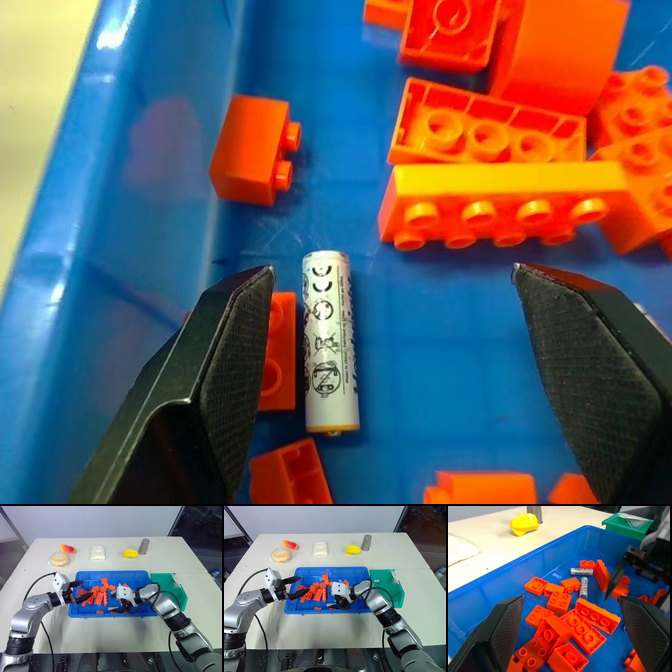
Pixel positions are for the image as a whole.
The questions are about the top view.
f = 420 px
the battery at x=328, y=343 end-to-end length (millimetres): 48
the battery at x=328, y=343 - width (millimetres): 13
